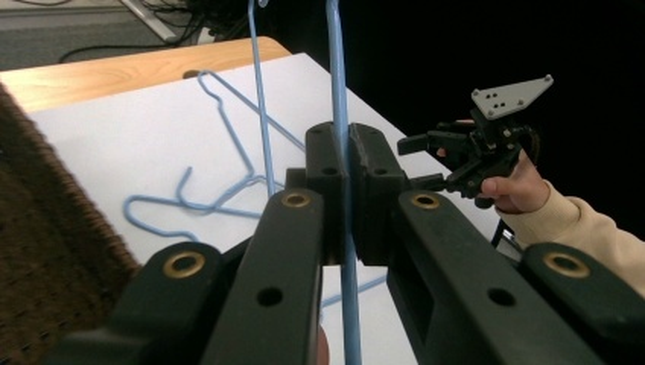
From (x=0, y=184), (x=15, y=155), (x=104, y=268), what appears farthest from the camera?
(x=0, y=184)

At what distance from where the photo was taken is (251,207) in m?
0.386

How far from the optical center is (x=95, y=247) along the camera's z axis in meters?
0.217

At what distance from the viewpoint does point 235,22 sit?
1837mm

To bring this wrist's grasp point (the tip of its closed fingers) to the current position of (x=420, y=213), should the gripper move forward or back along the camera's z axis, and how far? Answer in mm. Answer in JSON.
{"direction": "back", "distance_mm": 33}

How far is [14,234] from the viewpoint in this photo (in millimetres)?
271

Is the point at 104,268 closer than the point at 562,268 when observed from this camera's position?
No

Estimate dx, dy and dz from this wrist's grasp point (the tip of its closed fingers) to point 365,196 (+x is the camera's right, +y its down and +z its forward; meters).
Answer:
(0.007, 0.008, -0.021)

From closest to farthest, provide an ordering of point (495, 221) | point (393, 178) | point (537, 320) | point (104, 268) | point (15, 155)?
point (537, 320)
point (393, 178)
point (104, 268)
point (15, 155)
point (495, 221)

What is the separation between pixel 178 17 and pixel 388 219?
2151mm

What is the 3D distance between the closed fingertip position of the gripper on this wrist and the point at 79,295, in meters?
0.269

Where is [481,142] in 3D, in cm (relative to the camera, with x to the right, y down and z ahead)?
(18.3, -4.7, 37.8)

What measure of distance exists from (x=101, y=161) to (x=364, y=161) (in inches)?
13.96

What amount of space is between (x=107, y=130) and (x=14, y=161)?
0.099 meters

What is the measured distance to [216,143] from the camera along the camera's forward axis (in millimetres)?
429

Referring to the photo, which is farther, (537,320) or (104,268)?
(104,268)

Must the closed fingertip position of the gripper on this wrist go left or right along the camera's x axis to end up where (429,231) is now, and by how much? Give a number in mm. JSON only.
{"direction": "right", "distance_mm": 18}

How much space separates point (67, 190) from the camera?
19.8 cm

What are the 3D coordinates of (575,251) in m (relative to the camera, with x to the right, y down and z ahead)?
(0.050, 0.014, 0.064)

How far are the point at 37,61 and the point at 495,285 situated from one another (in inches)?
67.26

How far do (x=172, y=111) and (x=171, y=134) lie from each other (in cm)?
4.4

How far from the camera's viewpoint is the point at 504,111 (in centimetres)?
34.9

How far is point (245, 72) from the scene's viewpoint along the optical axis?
22.10 inches

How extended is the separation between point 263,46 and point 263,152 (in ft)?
1.145

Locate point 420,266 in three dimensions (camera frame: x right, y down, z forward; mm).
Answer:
(20, 17, 68)

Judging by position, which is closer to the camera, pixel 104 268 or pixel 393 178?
pixel 393 178

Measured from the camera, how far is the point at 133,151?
0.371 m
